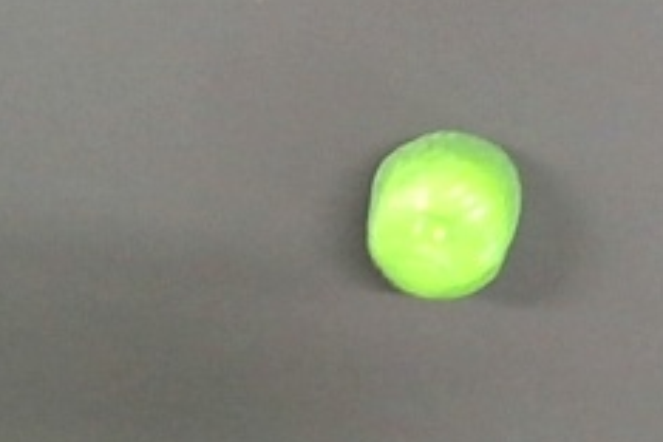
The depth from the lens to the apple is 48.0 cm.
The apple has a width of 6.9 cm.
